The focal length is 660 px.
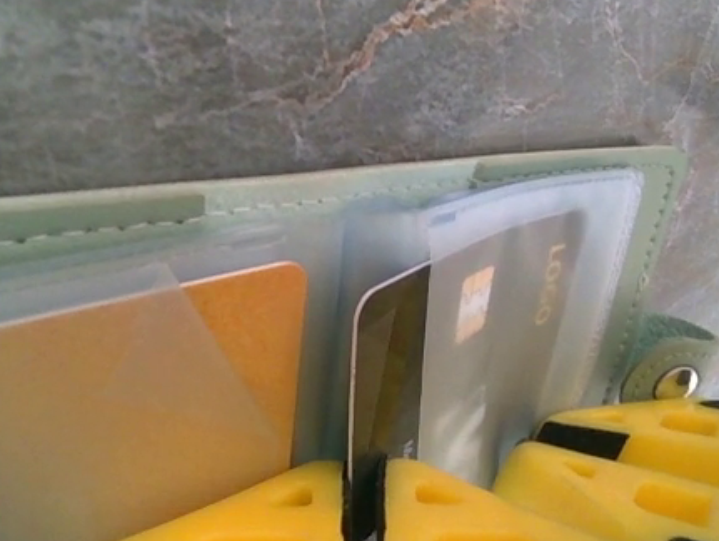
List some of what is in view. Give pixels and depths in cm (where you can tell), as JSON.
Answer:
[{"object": "orange card", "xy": [164, 399], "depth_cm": 7.0}, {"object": "dark card", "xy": [391, 358], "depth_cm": 8.8}, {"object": "clear pocket", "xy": [548, 241]}]

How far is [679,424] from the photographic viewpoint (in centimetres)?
13.1

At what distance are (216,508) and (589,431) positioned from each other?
78mm

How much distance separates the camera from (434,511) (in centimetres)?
7.5

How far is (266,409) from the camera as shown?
0.081m

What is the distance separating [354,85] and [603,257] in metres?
0.070

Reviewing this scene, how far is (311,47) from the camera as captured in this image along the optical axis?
7.3cm

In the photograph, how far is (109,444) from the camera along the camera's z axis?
67 millimetres

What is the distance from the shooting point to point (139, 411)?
0.224 feet

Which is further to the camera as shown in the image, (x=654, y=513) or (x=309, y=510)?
(x=654, y=513)

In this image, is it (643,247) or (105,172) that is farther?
(643,247)

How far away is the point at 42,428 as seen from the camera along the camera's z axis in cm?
6.2

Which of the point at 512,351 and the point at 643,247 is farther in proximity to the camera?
the point at 643,247

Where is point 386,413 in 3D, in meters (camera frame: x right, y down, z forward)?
(0.004, 0.020, 0.091)

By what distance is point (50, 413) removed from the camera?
0.203 ft

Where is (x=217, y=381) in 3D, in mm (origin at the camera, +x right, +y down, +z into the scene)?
(-16, 12, 74)

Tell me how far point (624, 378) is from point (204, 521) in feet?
0.333

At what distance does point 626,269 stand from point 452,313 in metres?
0.055
